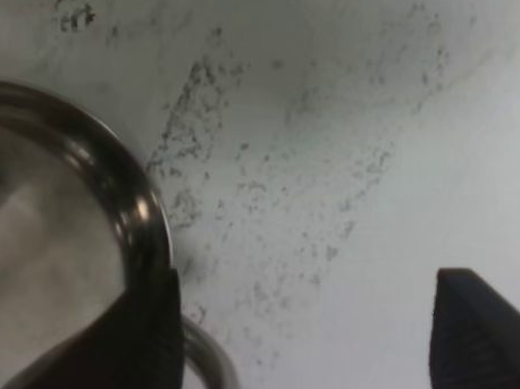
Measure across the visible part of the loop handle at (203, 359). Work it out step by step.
Actual span ≈ 1.1 cm
Edge pixels: (191, 367), (222, 347)
Span in the image = √((222 − 191)² + (367 − 347)²) = 37 px
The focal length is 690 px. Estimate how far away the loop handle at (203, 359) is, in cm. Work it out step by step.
Distance from the camera = focal length × actual span / span in the image = 690 × 1.1 / 37 = 20.5 cm
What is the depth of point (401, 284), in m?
0.192
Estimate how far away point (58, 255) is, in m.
0.154
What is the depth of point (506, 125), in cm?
17.8
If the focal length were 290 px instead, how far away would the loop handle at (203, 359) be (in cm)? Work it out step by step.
Distance from the camera = focal length × actual span / span in the image = 290 × 1.1 / 37 = 8.6 cm
